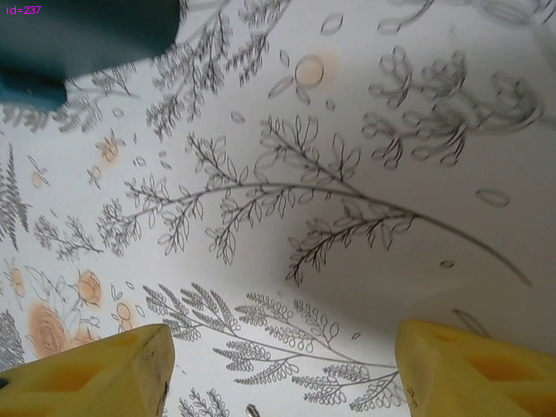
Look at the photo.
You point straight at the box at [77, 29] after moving 61 mm left and 78 mm up.
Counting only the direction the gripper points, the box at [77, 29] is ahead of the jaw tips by 44 mm.
